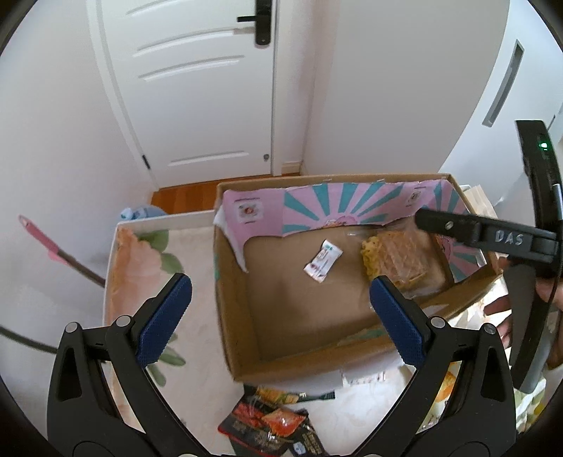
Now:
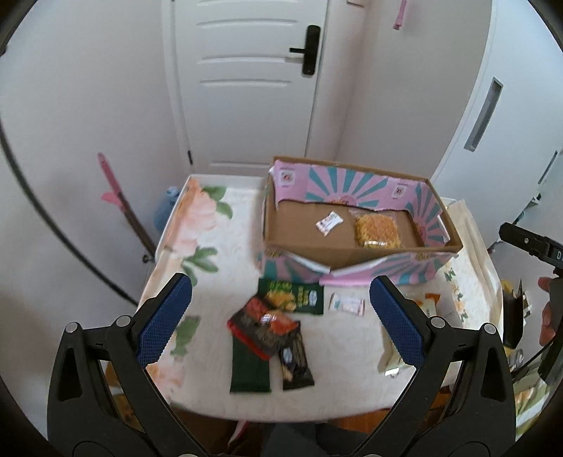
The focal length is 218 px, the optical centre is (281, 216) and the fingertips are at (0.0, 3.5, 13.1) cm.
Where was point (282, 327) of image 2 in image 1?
[287, 428]
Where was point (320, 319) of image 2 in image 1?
[332, 402]
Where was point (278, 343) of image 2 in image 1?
[285, 443]
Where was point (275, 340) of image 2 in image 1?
[281, 442]
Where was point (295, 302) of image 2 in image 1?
[296, 395]
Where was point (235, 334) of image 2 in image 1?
[232, 438]
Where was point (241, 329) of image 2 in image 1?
[236, 436]
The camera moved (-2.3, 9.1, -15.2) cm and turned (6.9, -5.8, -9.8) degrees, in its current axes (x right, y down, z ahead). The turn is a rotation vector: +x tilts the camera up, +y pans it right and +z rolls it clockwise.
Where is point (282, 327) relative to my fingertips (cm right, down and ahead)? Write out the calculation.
In image 1: (287, 428)
Lens distortion: too large to triangulate
Depth by eye: about 27.4 cm
Right of the camera: about 0.2 cm
Down from the camera: about 15.4 cm
Offset = (right, down, depth) - fingertips = (0.2, 15.4, 27.4) - (0.0, 3.5, 13.1) = (0.2, 11.9, 14.3) cm
Would closing now pinch that exact spot? no
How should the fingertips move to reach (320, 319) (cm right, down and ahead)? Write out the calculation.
In image 1: (332, 402)
Lens distortion: too large to triangulate
Depth by eye: about 30.2 cm
Right of the camera: about 6.0 cm
Down from the camera: about 15.8 cm
Offset = (right, down, depth) - fingertips = (6.0, 15.8, 30.2) - (0.0, 3.5, 13.1) = (6.0, 12.3, 17.1) cm
Would closing now pinch that exact spot? no
